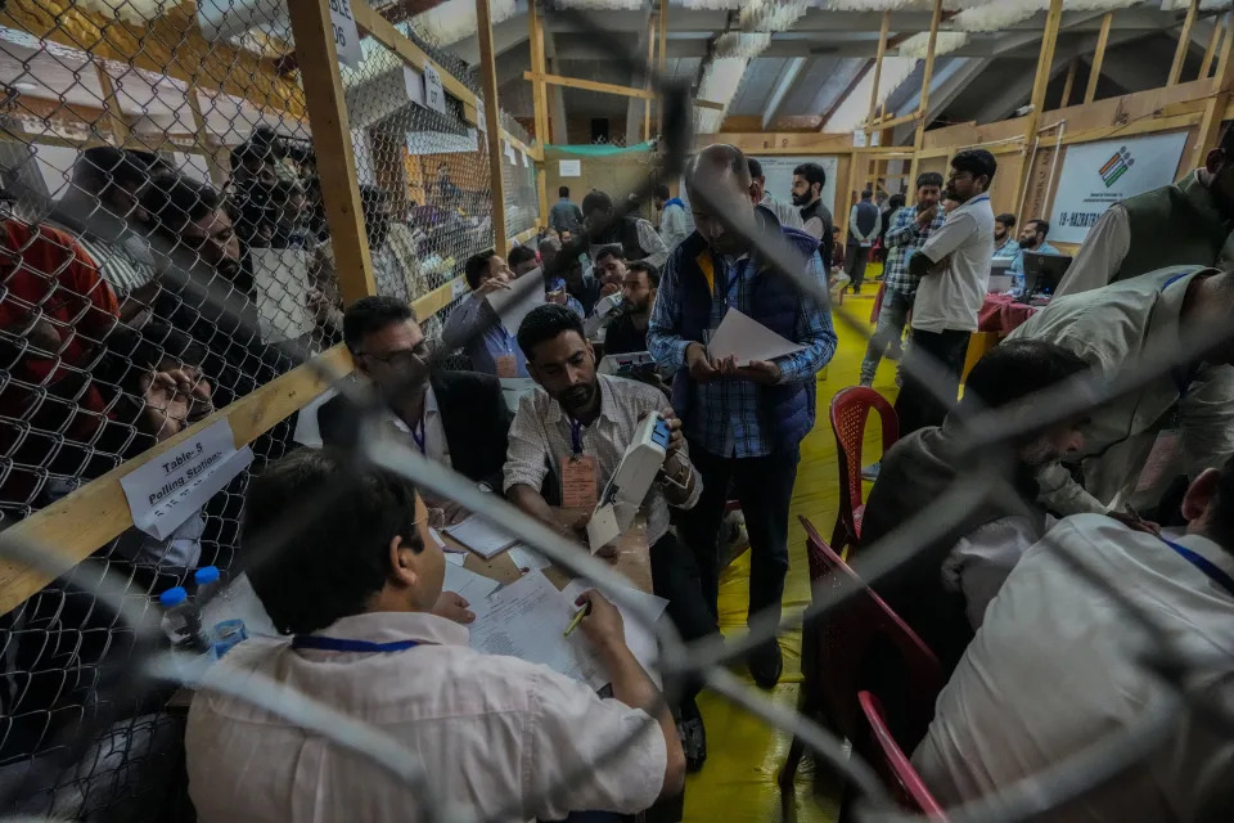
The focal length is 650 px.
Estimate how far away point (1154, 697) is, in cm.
68.6
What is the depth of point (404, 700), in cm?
72.7
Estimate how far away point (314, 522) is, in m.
0.795
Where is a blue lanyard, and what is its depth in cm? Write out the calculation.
Location: (348, 644)
Edges: (292, 642), (418, 644)
Size in pixels = √((418 - 292)² + (644 - 642)²) = 126 px
Real size ≈ 15.0 cm
Distance = focal length · real size / size in pixels = 650 · 15.0 / 126 = 77.4 cm
